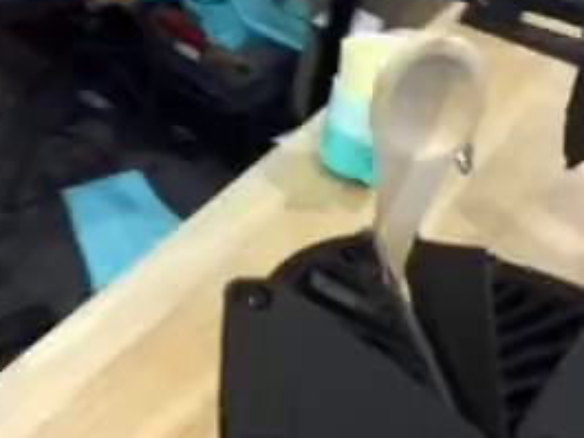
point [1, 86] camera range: 223 centimeters
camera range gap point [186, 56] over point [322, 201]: 150 centimeters
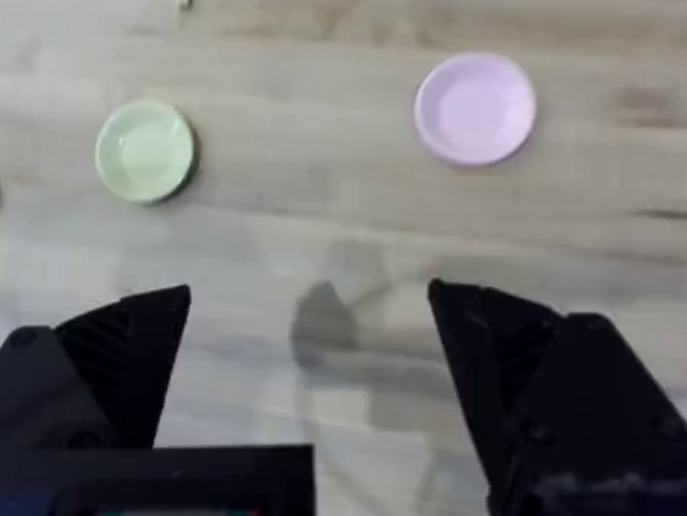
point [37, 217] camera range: 40 centimeters
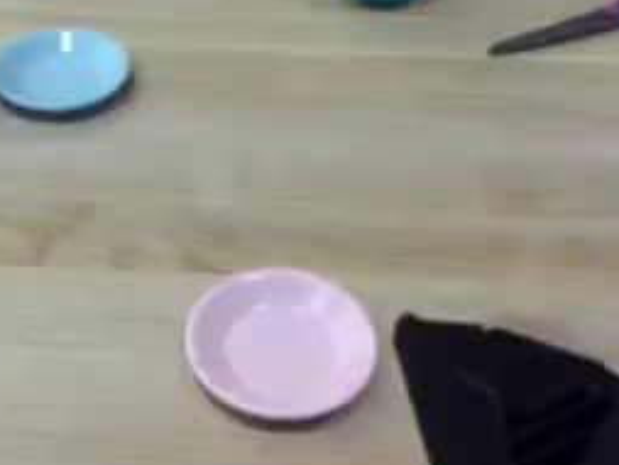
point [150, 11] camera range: 57 centimeters
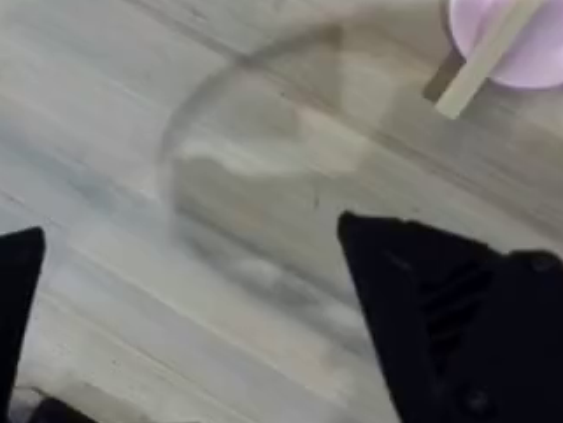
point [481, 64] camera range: 32 centimeters
